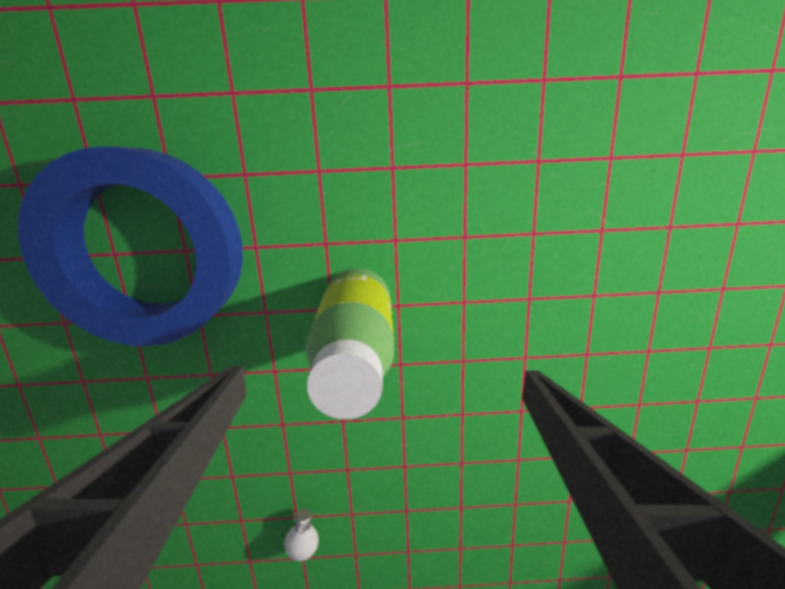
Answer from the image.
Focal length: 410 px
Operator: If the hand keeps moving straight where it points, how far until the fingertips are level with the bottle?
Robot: 53 millimetres
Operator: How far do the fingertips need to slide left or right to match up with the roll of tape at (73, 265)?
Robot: 182 millimetres left
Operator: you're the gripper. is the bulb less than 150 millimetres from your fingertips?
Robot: no
